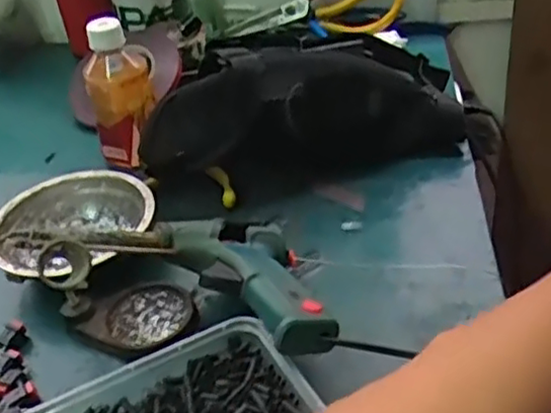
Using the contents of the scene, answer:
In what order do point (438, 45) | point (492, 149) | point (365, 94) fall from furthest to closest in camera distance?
point (492, 149) > point (438, 45) > point (365, 94)

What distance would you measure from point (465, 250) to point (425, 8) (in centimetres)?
32.9

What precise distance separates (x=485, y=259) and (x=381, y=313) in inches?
3.46

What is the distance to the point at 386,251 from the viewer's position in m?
0.497

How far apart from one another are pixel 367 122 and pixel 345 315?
7.23 inches

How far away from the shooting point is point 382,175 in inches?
22.30

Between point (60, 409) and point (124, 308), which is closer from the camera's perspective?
point (60, 409)

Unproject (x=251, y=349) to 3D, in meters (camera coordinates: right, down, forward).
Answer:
(-0.015, 0.089, 0.415)

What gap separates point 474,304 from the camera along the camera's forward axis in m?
0.463

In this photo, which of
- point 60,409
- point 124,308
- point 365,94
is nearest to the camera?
point 60,409

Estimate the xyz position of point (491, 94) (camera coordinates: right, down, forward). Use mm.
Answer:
(284, -147, 876)

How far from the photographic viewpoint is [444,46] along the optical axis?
2.260 feet

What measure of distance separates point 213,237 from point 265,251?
0.038 meters

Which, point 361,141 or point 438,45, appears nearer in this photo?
point 361,141

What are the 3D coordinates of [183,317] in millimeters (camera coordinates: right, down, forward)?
(-64, 78, 474)

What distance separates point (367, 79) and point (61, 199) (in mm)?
275

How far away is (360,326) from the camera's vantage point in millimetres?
462

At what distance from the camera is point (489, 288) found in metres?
0.468

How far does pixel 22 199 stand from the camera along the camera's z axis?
55.1cm

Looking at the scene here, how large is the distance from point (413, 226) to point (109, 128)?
0.933 ft

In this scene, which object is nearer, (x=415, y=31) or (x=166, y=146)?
(x=166, y=146)

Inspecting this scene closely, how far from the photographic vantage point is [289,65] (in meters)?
0.595

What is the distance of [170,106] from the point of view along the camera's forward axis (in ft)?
1.857
